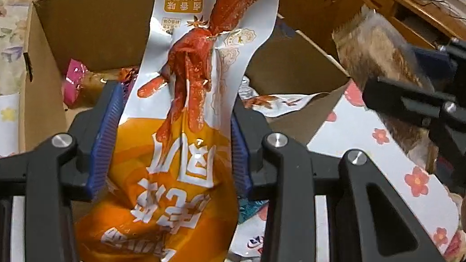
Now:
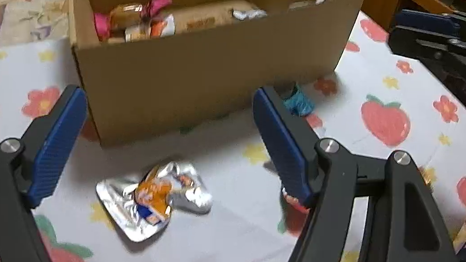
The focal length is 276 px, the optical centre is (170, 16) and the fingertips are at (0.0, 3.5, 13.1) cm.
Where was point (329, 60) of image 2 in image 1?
[304, 135]
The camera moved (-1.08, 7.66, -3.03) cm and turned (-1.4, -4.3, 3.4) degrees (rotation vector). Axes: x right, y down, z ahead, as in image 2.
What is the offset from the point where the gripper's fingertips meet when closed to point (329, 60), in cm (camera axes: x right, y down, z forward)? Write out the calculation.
In image 1: (304, 135)
Lens distortion: too large to triangulate
Depth ≈ 29.2 cm
Right of the camera ≈ 19.3 cm
Down from the camera ≈ 5.3 cm
From the fingertips = (right, down, depth) - fingertips = (19.3, 5.3, 29.2) - (0.0, 3.5, 13.1) = (19.3, 1.8, 16.1) cm
Would the fingertips close on that exact spot? no
